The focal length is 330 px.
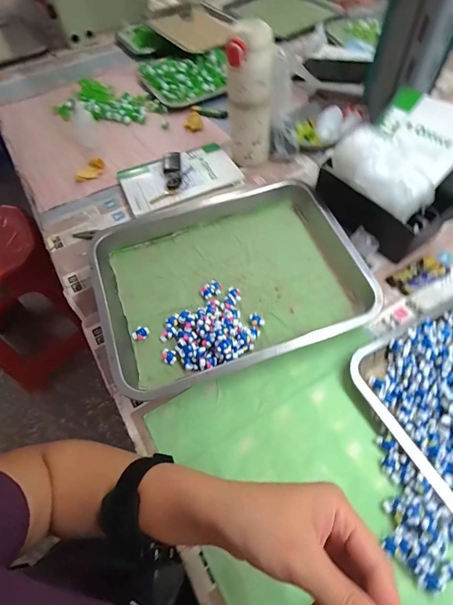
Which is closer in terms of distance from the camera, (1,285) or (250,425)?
(250,425)

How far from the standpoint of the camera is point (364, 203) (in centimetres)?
49.4

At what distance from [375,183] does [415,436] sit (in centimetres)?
31.8

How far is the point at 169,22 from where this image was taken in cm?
93.3

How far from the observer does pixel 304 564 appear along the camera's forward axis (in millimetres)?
194

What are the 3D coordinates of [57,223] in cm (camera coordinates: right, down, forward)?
(-30.1, -14.1, 58.8)

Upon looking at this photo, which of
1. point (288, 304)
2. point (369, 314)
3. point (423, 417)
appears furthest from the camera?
point (288, 304)

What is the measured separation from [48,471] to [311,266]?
15.91 inches

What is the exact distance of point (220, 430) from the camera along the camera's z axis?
0.382 metres

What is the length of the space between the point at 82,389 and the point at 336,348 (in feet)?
3.443

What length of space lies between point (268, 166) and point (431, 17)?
0.957ft

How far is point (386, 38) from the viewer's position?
51.0 cm

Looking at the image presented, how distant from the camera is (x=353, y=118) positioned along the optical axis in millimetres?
621

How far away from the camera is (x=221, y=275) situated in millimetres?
491

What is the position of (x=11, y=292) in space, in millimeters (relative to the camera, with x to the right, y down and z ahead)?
(-652, -31, 1002)

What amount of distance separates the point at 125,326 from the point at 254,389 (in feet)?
0.638

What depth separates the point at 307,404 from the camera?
392mm

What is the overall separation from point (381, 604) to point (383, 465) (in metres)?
0.178

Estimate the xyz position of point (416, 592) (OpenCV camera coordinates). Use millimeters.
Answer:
(170, 260, 296)

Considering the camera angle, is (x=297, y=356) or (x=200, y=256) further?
(x=200, y=256)

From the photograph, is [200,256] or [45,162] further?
[45,162]

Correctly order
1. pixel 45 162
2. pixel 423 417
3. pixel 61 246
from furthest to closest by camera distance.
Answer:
pixel 45 162, pixel 61 246, pixel 423 417

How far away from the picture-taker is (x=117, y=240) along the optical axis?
49.9 centimetres
